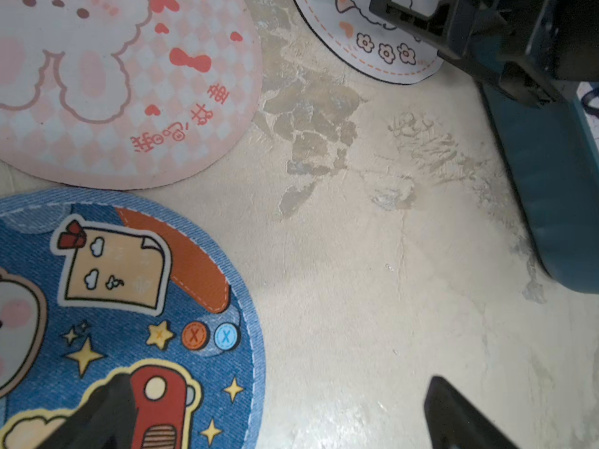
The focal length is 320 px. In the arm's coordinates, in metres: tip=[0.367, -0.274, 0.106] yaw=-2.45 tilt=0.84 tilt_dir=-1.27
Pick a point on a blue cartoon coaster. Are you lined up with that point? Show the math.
Blue cartoon coaster: at (60, 289)
Spot straight below the gripper: (226, 358)
Offset right in the image ≈ -0.079 m
Offset up in the image ≈ 0.032 m
Image right, in the arm's axes = (cos(yaw), sin(yaw)) = (cos(-2.45), sin(-2.45)) = (-0.770, -0.638)
Image up, in the arm's axes = (-sin(yaw), cos(yaw)) = (0.638, -0.770)
Move = offset right × image right + offset up × image up = -0.079 × (-0.770, -0.638) + 0.032 × (0.638, -0.770) = (0.081, 0.026) m
New position = tip + move = (0.367, -0.274) + (0.081, 0.026) = (0.448, -0.248) m
Distance to move = √(0.081² + 0.026²) = 0.085 m
Lined up (within 0.02 m)? 0.085 ≥ 0.02, so no
